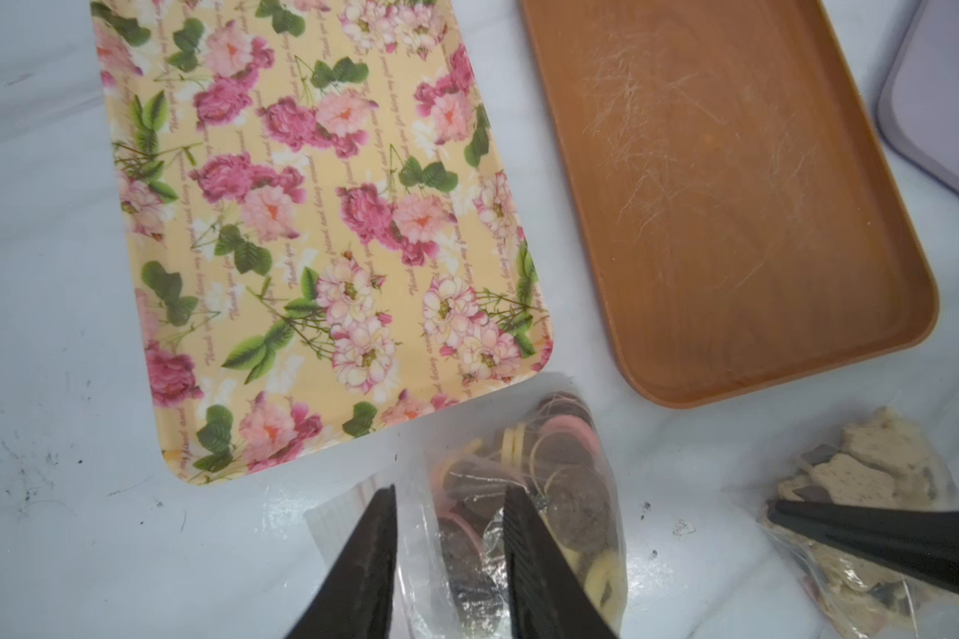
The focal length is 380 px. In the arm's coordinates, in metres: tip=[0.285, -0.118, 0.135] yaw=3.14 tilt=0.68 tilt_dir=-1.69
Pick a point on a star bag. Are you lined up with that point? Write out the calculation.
Star bag: at (860, 476)
Where the gripper would land if lowered vertically: (433, 441)
Error right in the picture ~ 0.219 m
Error up in the picture ~ -0.016 m
Picture right, in the arm's axes = (cos(yaw), sin(yaw)) = (cos(3.14), sin(3.14)) = (-1.000, 0.002)
Picture up, in the arm's axes = (-sin(yaw), cos(yaw)) = (-0.002, -1.000)
Move = error right * picture right + error up * picture up = 0.219 * (-1.000, 0.002) + (-0.016) * (-0.002, -1.000) = (-0.219, 0.016) m
Goal = tip + move = (0.285, -0.118) + (-0.219, 0.016) = (0.066, -0.102) m
Distance to move = sqrt((-0.219)**2 + 0.016**2) = 0.220 m
Lined up (within 0.02 m)? 0.220 >= 0.02, so no
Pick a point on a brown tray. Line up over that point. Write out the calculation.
Brown tray: at (732, 205)
Where the gripper would land if lowered vertically: (433, 441)
Error right in the picture ~ 0.196 m
Error up in the picture ~ 0.136 m
Picture right, in the arm's axes = (cos(yaw), sin(yaw)) = (cos(3.14), sin(3.14)) = (-1.000, 0.002)
Picture up, in the arm's axes = (-sin(yaw), cos(yaw)) = (-0.002, -1.000)
Move = error right * picture right + error up * picture up = 0.196 * (-1.000, 0.002) + 0.136 * (-0.002, -1.000) = (-0.196, -0.136) m
Goal = tip + move = (0.285, -0.118) + (-0.196, -0.136) = (0.089, -0.254) m
Distance to move = sqrt((-0.196)**2 + (-0.136)**2) = 0.239 m
Lined up already (within 0.02 m)? 0.239 >= 0.02, so no
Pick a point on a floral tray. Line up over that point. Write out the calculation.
Floral tray: at (298, 205)
Where the gripper would land if lowered vertically: (433, 441)
Error right in the picture ~ -0.081 m
Error up in the picture ~ 0.127 m
Picture right, in the arm's axes = (cos(yaw), sin(yaw)) = (cos(3.14), sin(3.14)) = (-1.000, 0.002)
Picture up, in the arm's axes = (-sin(yaw), cos(yaw)) = (-0.002, -1.000)
Move = error right * picture right + error up * picture up = -0.081 * (-1.000, 0.002) + 0.127 * (-0.002, -1.000) = (0.081, -0.127) m
Goal = tip + move = (0.285, -0.118) + (0.081, -0.127) = (0.366, -0.245) m
Distance to move = sqrt(0.081**2 + (-0.127)**2) = 0.151 m
Lined up already (within 0.02 m)? 0.151 >= 0.02, so no
